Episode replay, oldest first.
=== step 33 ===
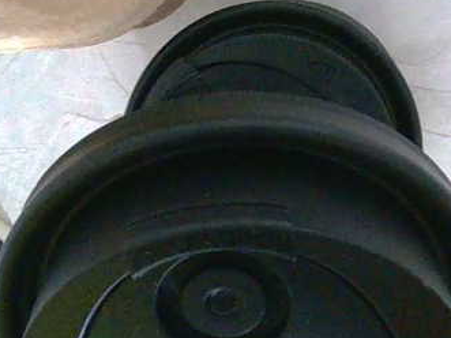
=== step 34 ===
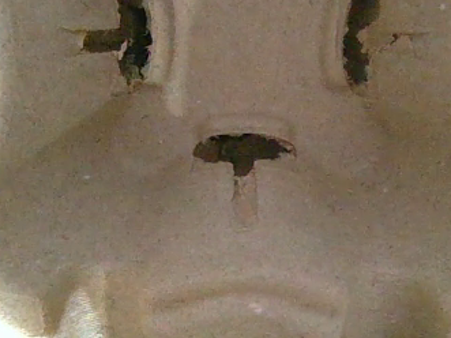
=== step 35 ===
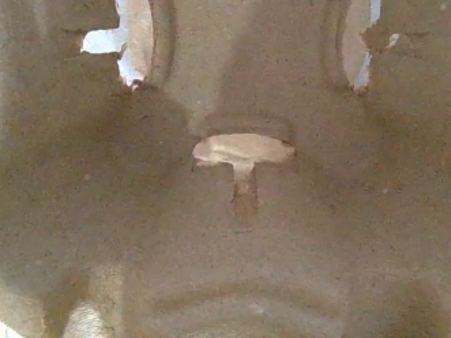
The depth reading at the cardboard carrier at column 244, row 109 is 11.6 cm.
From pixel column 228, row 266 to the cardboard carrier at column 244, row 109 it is 3.9 cm.
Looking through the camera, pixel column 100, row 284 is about 9.6 cm away.
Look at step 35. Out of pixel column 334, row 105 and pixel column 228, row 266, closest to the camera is pixel column 228, row 266.
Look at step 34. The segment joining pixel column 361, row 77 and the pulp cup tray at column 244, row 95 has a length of 2.5 cm.
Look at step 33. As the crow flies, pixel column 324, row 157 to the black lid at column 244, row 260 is 1.9 cm.
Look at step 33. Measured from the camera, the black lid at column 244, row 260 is 7.0 cm away.
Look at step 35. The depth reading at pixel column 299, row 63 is 11.3 cm.
